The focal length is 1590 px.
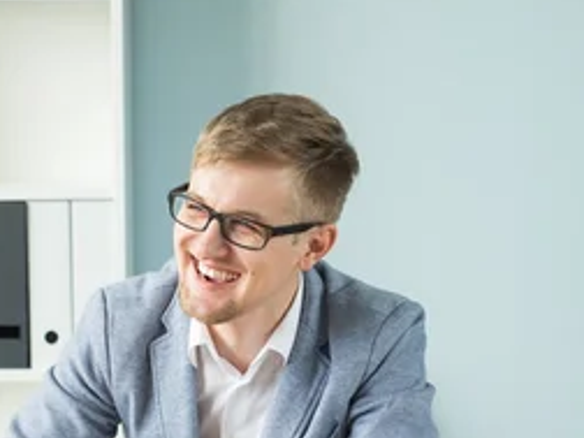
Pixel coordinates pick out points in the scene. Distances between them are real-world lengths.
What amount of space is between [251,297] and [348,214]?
4.16 ft

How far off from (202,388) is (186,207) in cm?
26

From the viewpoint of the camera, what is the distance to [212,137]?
2.03m

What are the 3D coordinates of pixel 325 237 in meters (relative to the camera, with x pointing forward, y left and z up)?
(2.11, -0.04, -0.02)

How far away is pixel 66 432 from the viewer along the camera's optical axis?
2115mm

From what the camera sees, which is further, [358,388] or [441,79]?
[441,79]

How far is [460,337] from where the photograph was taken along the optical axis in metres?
3.29

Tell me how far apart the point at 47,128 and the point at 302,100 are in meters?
1.18

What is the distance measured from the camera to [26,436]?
6.93ft

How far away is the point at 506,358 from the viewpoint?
3.30m

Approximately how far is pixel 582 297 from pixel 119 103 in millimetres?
1067

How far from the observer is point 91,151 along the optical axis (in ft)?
10.4

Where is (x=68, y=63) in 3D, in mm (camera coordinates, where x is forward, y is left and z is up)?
(3154, 444, 308)

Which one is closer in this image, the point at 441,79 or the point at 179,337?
the point at 179,337

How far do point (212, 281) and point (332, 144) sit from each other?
245mm

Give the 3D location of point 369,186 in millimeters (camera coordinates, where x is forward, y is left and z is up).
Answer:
(3265, -158, 66)

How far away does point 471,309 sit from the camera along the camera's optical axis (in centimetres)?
329

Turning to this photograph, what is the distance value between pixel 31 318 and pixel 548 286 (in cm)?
107

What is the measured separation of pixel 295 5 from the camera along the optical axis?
3.22m

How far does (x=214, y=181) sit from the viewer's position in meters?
2.00

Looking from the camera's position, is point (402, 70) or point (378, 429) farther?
point (402, 70)
